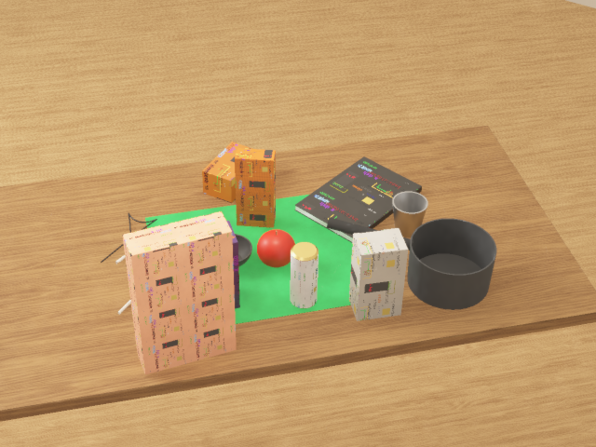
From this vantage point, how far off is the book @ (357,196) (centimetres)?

Approx. 226 centimetres

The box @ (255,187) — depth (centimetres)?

Approx. 213 centimetres

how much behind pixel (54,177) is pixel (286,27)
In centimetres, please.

Approx. 82 centimetres

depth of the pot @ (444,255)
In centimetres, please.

Approx. 213 centimetres

